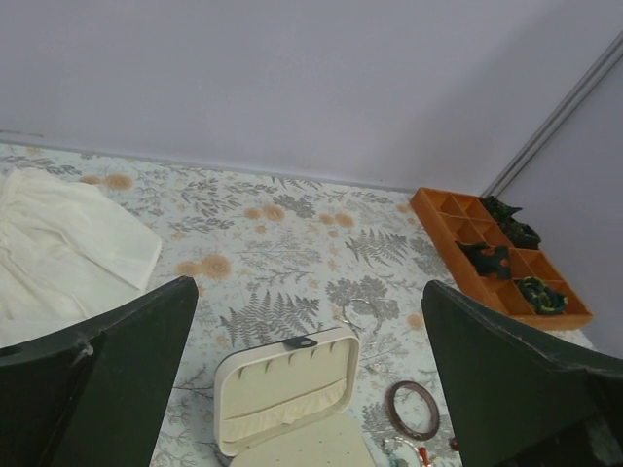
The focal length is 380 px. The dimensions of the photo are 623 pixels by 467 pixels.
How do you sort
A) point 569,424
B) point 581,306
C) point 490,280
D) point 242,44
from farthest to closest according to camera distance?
point 581,306 > point 490,280 > point 242,44 > point 569,424

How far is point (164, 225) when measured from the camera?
578 mm

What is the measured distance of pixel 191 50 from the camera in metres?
0.573

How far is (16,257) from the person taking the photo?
0.422 meters

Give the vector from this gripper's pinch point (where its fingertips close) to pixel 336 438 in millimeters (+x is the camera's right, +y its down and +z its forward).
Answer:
(29, 200, 263)

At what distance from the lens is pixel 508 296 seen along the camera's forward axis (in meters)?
0.726

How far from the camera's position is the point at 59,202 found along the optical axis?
18.85 inches

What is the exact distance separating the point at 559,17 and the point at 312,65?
1.592 ft

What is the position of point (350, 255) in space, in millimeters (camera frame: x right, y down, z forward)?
(67, 30, 684)

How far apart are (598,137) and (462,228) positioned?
1.174 feet

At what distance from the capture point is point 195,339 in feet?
1.544

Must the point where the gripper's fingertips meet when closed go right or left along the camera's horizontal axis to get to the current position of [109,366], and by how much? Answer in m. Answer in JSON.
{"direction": "left", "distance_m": 0.044}

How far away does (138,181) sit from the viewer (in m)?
0.622

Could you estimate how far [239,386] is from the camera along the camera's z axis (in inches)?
14.04

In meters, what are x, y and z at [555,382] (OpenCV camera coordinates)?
(0.044, 0.026, 0.069)

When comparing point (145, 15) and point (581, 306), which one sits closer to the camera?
point (145, 15)

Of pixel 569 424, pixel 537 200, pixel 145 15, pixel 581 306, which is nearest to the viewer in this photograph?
pixel 569 424

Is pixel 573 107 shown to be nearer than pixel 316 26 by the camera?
No

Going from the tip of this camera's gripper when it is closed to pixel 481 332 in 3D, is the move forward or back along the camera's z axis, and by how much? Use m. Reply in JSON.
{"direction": "back", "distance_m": 0.051}

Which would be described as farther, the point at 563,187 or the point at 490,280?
the point at 563,187

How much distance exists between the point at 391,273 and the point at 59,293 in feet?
1.656

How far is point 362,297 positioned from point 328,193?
26.3cm

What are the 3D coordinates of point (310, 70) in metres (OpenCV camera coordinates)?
(-0.006, -0.291, 0.651)

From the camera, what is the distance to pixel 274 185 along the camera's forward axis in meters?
0.745

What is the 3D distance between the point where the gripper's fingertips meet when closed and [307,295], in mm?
440

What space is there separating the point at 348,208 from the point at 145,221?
38.8cm

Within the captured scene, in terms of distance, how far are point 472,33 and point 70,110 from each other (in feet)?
2.301
